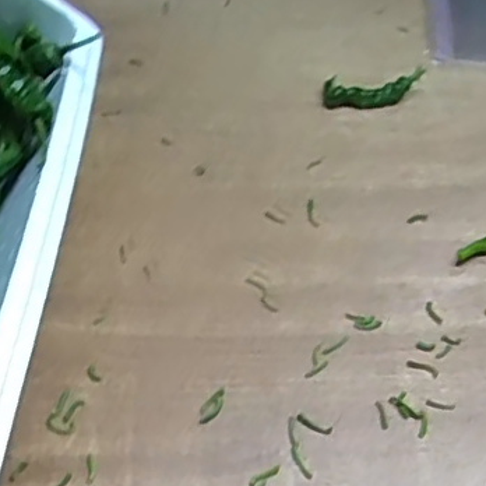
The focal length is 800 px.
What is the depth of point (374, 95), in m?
0.968
